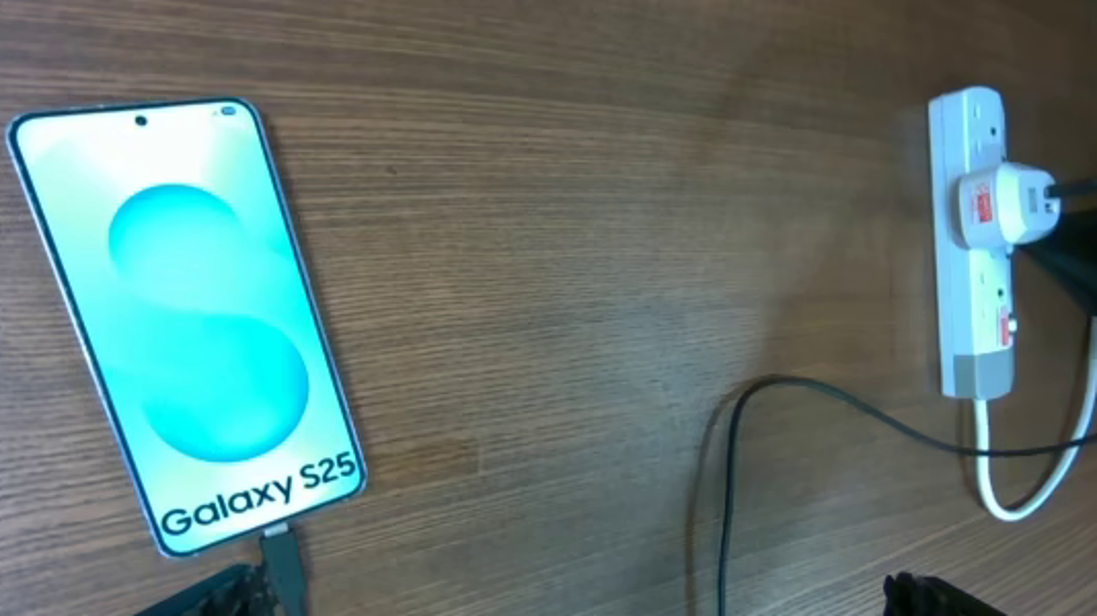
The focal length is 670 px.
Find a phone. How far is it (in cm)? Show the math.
Location: (153, 189)
Endpoints: (125, 106), (275, 519)
Size in pixels = √((275 − 125)² + (519 − 106)²) = 439 px
Physical size ≈ 14.3 cm
Distance = focal length × physical size / size in pixels = 670 × 14.3 / 439 = 21.8 cm
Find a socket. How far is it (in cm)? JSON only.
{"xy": [966, 113], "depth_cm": 42.2}
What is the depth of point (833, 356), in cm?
39.6
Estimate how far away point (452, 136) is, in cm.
27.2
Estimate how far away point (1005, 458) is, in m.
0.498
